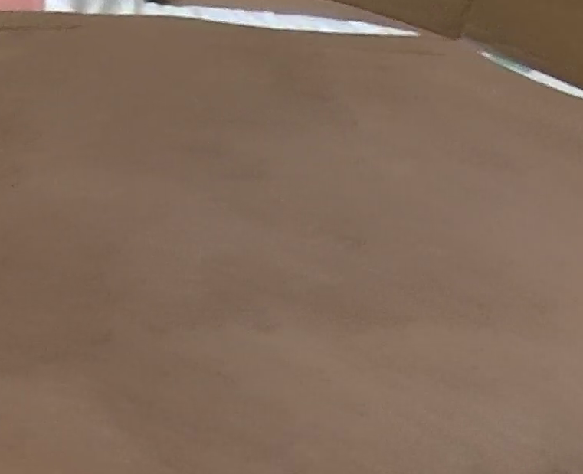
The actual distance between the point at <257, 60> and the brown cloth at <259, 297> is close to 174 mm.
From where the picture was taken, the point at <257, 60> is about 336 mm away.
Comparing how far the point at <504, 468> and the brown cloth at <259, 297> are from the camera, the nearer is the point at <504, 468>.
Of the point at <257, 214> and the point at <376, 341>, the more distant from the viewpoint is the point at <257, 214>.
